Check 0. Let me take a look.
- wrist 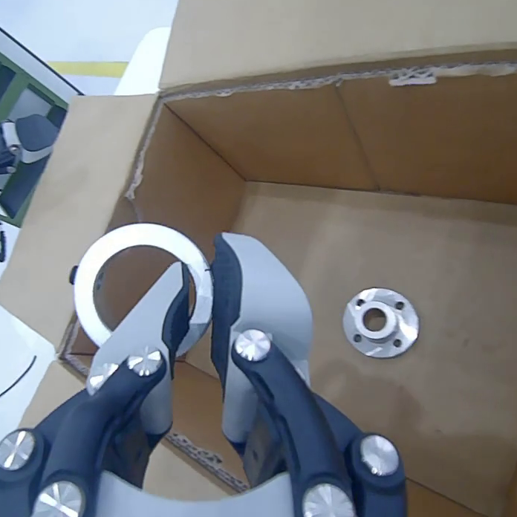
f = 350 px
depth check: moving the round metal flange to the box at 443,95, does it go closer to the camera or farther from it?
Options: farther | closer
closer
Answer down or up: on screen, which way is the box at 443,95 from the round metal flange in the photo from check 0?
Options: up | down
up
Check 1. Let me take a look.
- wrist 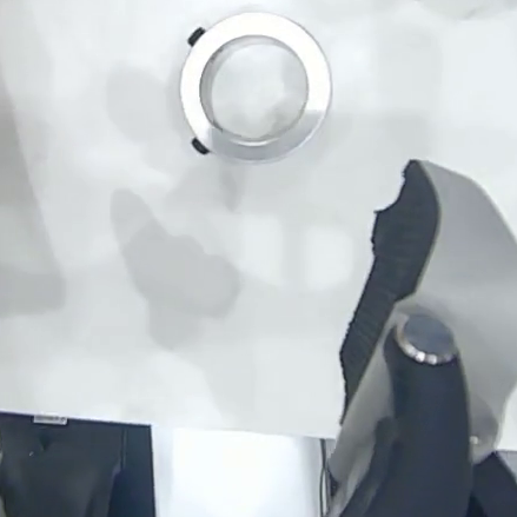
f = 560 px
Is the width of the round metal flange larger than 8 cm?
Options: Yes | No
No
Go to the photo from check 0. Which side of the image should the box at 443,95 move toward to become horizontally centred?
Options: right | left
left
